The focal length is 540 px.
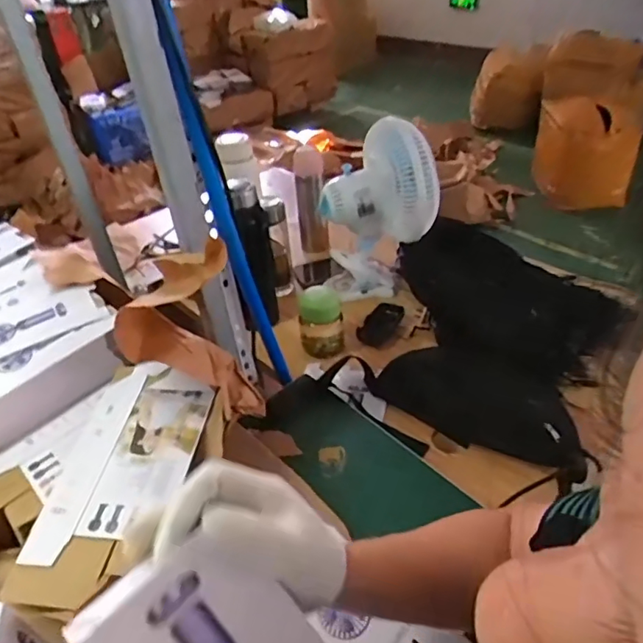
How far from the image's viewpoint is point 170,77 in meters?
0.555

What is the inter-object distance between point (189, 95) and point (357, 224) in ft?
1.329

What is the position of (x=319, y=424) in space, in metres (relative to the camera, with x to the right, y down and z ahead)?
(-0.003, 0.142, 0.742)

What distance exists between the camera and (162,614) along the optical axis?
28.6cm

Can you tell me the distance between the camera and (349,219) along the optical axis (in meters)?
0.910

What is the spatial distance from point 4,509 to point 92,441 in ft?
0.371

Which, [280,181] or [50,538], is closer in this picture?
[50,538]

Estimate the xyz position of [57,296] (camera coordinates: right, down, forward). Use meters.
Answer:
(-0.369, -0.035, 0.755)

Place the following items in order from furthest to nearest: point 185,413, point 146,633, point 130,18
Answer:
point 185,413, point 130,18, point 146,633

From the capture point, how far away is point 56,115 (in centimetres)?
85.5

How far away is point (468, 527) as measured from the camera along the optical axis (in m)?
0.444

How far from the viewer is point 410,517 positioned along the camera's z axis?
62.6cm

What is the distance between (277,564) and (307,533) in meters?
0.025

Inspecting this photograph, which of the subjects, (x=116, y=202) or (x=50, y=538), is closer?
(x=50, y=538)

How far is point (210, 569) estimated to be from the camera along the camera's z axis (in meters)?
0.304

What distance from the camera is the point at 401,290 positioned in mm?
1003

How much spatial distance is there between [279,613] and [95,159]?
2.568 m

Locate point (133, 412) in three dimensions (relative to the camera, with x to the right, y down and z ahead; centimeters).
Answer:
(-22.5, 10.9, 64.7)

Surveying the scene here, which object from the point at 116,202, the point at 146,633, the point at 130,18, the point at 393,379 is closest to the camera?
the point at 146,633

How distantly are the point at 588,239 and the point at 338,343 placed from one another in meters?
1.848

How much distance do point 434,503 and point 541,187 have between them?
189.7 centimetres

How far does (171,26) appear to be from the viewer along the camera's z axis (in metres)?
0.528

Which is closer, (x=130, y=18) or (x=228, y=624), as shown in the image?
(x=228, y=624)
